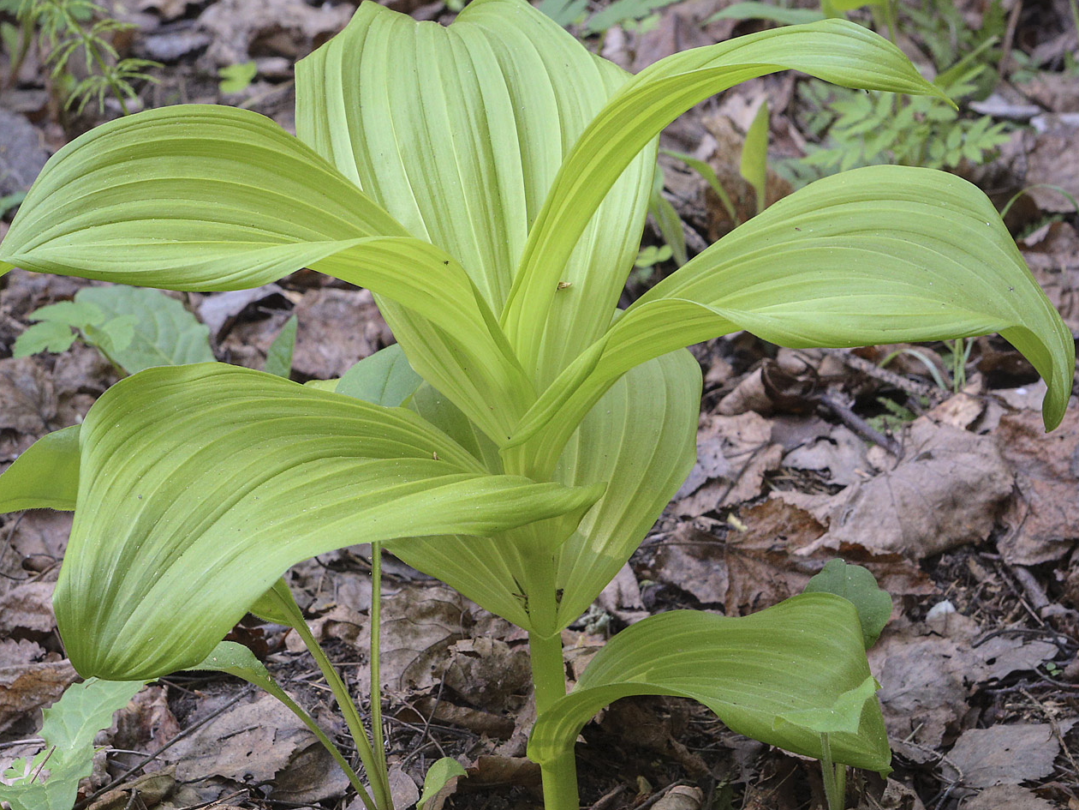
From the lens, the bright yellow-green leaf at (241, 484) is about 36.5cm away.
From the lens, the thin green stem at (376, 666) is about 46.7cm away.
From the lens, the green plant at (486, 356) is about 41.3cm away.
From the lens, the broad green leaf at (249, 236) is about 37.5cm away.
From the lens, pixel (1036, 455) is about 60.6cm away.
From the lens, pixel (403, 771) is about 50.9cm away.
